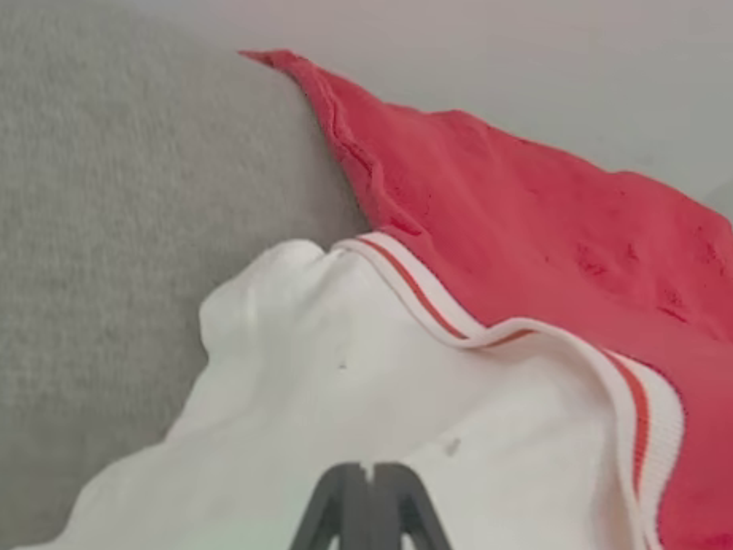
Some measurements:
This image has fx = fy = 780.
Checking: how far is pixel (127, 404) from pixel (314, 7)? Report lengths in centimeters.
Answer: 28.3 centimeters
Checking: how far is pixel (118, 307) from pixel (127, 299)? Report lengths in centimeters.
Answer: 0.5 centimeters
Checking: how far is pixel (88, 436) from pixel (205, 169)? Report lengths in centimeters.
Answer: 11.3 centimeters
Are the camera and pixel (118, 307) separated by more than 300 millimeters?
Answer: no
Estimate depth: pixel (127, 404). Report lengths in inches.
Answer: 8.2 inches
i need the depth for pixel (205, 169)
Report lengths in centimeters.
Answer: 27.8 centimeters
